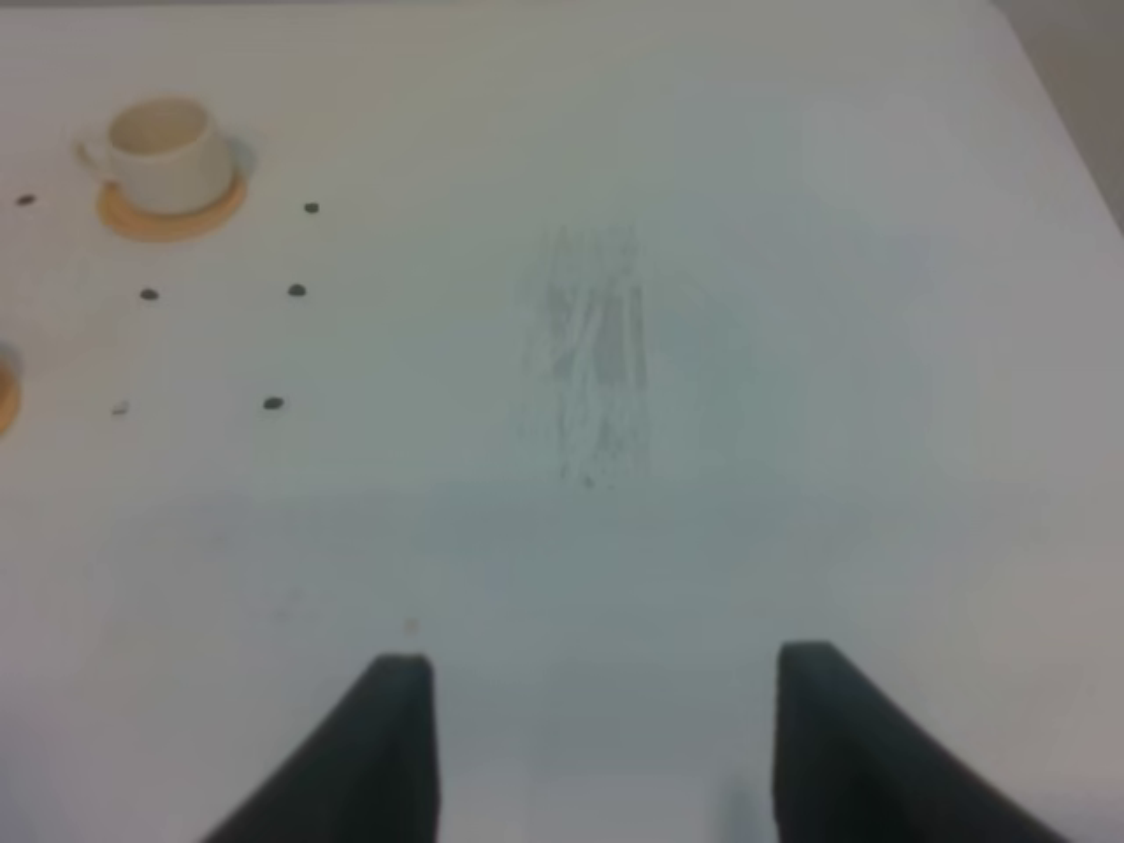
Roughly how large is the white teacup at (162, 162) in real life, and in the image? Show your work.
Physical size ~ 6.0 cm
Edges: (126, 110), (195, 210)
Apparent size = sqrt((195 - 126)**2 + (210 - 110)**2) = 121 px
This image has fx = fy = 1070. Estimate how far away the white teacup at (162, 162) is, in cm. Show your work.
Depth = focal length * physical size / apparent size = 1070 * 6.0 / 121 = 53.1 cm
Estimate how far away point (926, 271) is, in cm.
51.1
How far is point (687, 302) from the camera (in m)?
0.50
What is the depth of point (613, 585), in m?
0.40
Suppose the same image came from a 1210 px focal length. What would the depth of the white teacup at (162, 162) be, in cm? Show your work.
Depth = focal length * physical size / apparent size = 1210 * 6.0 / 121 = 60.0 cm
